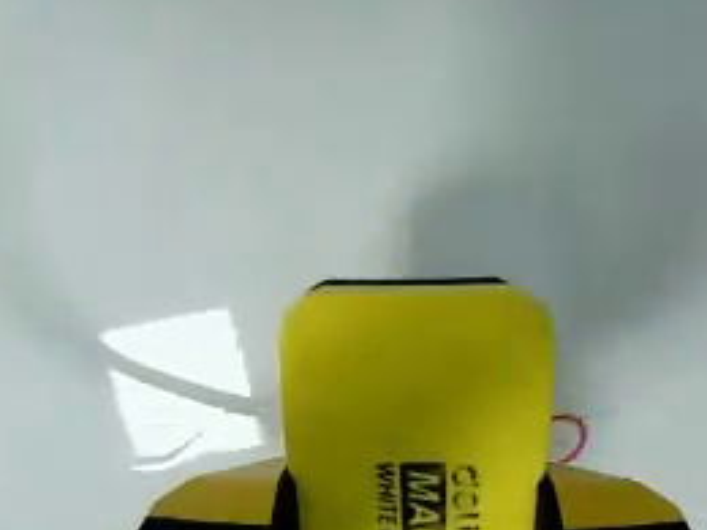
> Which of the two, the surface at (101, 387) or the eraser at pixel (417, 496), is further from the camera?
The surface at (101, 387)
> Which of the two, the surface at (349, 324) or the surface at (659, 178), is further from the camera?
The surface at (659, 178)
> More than 70 mm between the camera and the surface at (580, 180)? Yes or no?
Yes
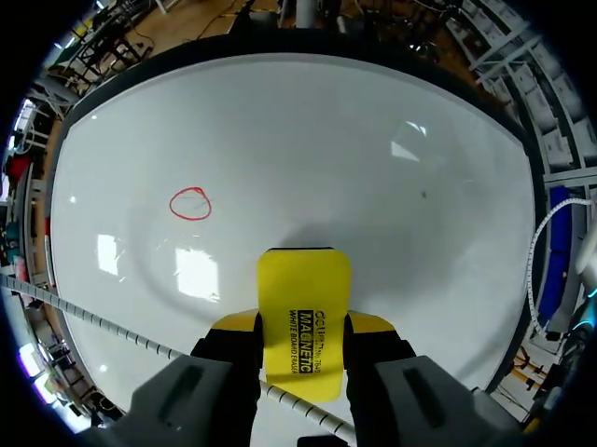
> Which of the two, the eraser at pixel (304, 304) or the surface at (162, 222), is further from the camera?
The surface at (162, 222)
> More than 40 mm between the camera and the surface at (309, 285)? Yes or no?
Yes
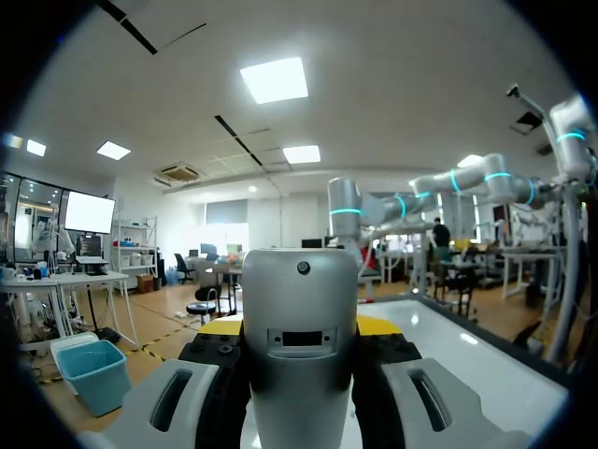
> Which of the two, the surface at (436, 169) or the probe at pixel (301, 318), is further from the camera?
The surface at (436, 169)
> More than 7000 mm between the camera and the surface at (158, 285)? Yes or no?
No
